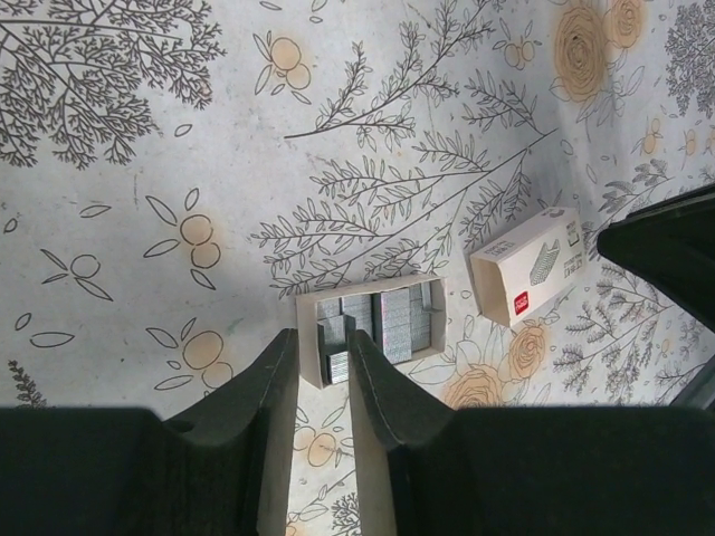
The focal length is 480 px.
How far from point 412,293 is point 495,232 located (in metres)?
0.061

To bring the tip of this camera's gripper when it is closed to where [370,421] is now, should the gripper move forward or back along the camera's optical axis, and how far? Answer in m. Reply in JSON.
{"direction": "back", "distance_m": 0.071}

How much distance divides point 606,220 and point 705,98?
0.121 m

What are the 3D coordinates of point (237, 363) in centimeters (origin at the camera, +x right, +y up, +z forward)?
(-3.9, -3.1, 15.2)

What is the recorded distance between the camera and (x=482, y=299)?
0.681 ft

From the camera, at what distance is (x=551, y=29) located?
8.50 inches

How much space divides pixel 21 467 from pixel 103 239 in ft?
0.356

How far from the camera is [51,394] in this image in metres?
0.123

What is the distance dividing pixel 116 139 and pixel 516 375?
197 millimetres

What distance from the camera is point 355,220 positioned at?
17.0 cm

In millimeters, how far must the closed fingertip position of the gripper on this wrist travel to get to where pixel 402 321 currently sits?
35

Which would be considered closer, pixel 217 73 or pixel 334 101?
pixel 217 73

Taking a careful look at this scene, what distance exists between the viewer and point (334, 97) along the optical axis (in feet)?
0.524

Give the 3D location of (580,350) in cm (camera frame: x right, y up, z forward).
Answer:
(11.8, -4.4, 26.0)

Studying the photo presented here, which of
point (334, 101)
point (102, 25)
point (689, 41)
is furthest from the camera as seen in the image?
point (689, 41)

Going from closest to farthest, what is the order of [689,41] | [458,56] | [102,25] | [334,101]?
[102,25] < [334,101] < [458,56] < [689,41]

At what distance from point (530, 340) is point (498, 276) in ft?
0.191

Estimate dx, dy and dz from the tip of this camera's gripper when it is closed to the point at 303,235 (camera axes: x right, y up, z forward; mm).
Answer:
(-8, 31, 11)

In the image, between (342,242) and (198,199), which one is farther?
(342,242)

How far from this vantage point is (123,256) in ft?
0.423

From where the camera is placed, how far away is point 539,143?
0.724ft

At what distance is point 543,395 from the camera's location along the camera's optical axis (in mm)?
247

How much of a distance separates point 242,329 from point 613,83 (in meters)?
0.221

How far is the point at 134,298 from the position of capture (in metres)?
0.132

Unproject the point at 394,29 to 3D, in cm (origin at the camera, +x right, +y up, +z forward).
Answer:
(1.3, 8.4, 17.0)

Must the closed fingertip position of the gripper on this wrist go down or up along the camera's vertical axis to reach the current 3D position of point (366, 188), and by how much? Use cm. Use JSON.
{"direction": "up", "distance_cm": 4.9}
